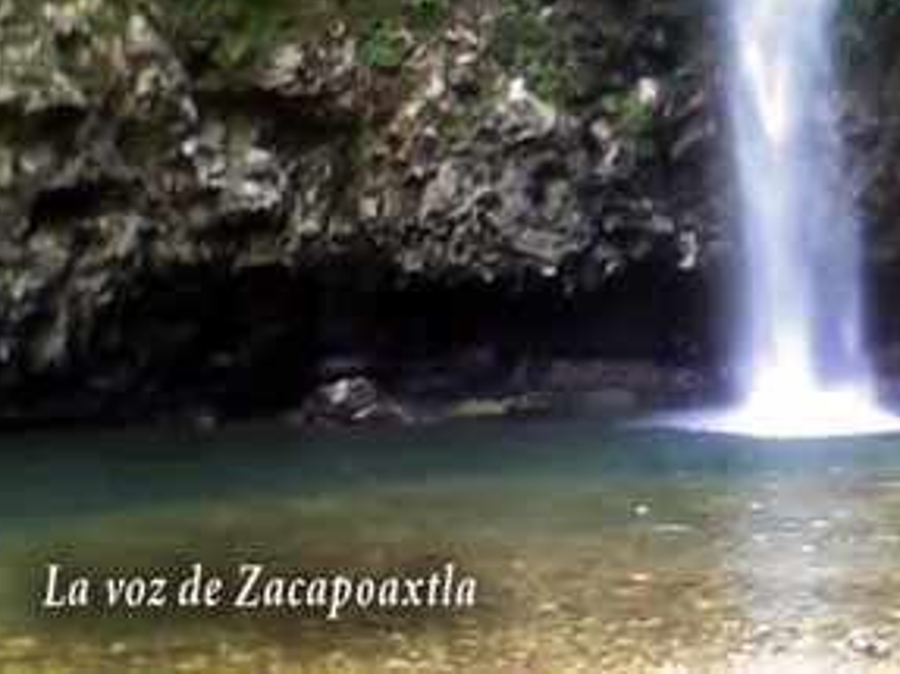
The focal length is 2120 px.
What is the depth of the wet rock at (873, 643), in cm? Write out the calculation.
Endpoints: (849, 634), (891, 652)
Real size ≈ 19.6 cm
Size in the image = sqrt((891 - 849)^2 + (652 - 634)^2) = 46 px
Distance = focal length * real size / size in the image = 2120 * 19.6 / 46 = 903.3 cm
